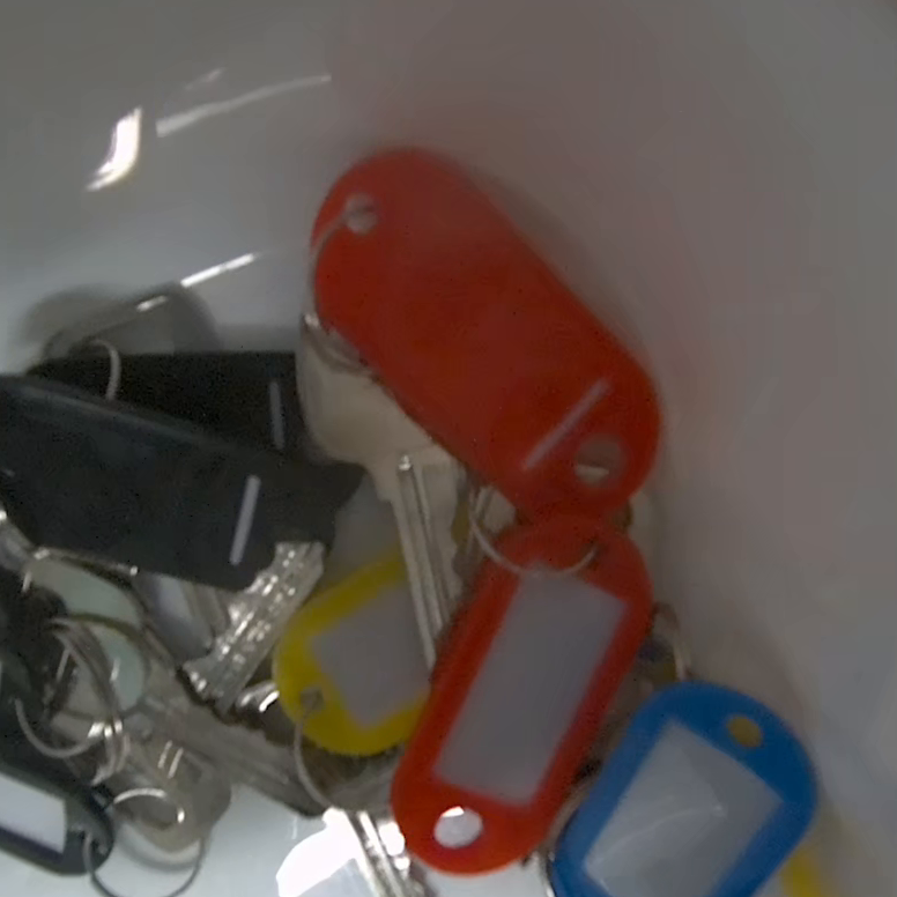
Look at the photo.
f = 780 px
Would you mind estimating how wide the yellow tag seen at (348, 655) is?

Roughly 0.020 m

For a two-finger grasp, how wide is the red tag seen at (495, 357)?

Roughly 0.022 m

